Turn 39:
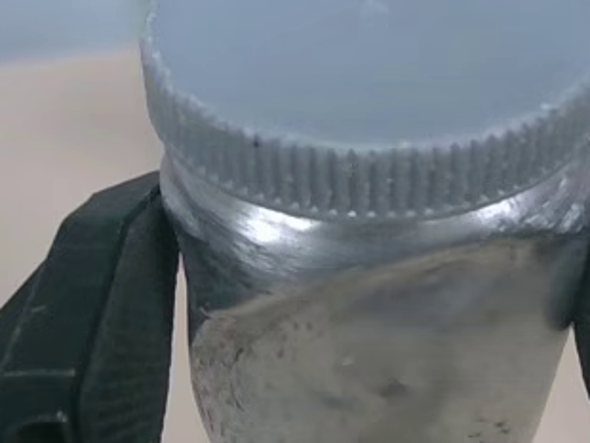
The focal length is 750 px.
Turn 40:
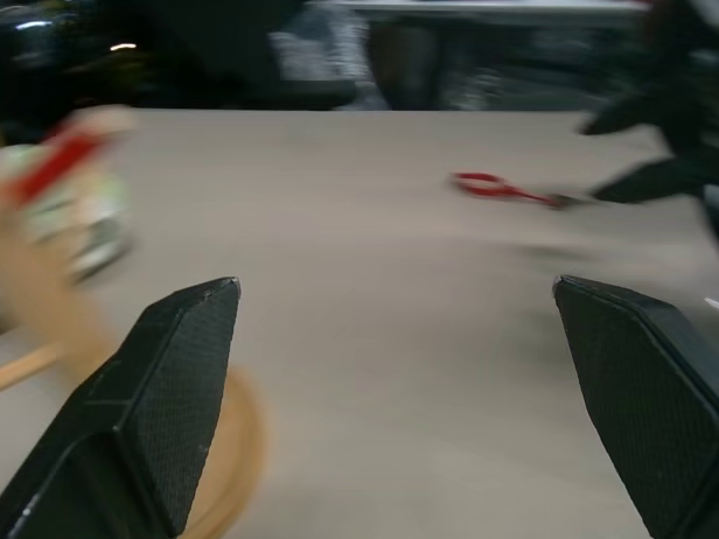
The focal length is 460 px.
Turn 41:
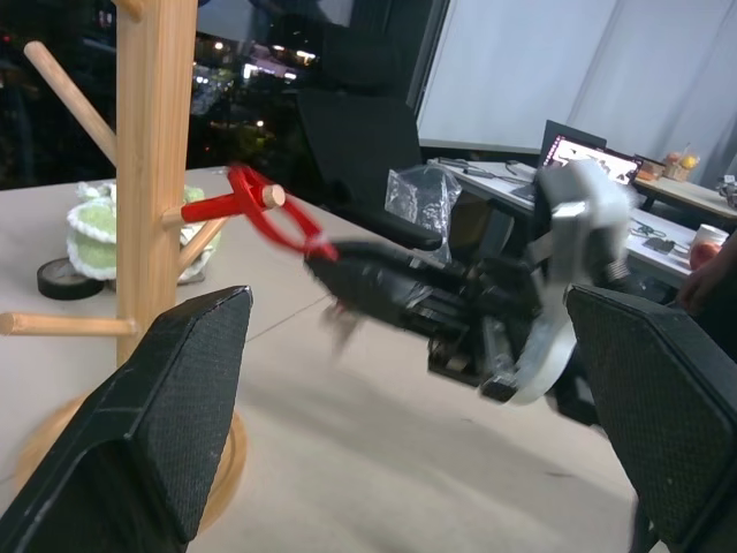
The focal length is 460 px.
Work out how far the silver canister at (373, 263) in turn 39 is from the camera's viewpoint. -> 7.0 centimeters.
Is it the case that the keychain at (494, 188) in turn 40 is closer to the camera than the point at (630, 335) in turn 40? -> No.
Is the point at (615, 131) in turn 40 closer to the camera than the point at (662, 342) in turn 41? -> No.
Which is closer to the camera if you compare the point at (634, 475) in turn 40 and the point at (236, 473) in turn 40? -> The point at (634, 475) in turn 40.
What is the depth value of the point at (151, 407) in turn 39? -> 8.2 centimeters.
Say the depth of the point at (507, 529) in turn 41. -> 29.8 centimeters.
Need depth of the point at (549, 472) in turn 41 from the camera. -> 35.3 centimeters.
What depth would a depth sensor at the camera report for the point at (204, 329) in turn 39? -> 8.8 centimeters.
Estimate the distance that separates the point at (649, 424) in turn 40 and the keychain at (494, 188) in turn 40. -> 40.3 centimeters.
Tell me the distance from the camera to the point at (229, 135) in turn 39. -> 6.7 centimeters.
